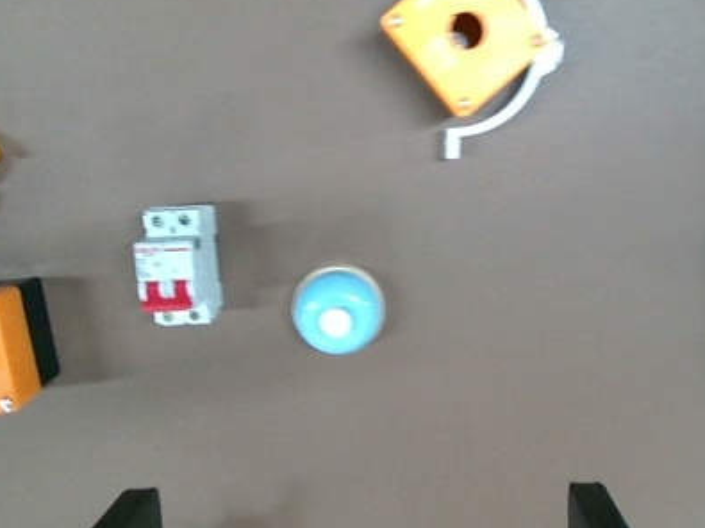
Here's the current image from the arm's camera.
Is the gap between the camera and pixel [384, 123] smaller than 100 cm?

yes

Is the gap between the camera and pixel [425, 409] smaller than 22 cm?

no

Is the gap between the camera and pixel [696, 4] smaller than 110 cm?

yes

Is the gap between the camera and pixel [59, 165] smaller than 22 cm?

no

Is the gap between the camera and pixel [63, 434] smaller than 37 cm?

no

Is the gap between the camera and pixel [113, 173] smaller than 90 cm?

yes

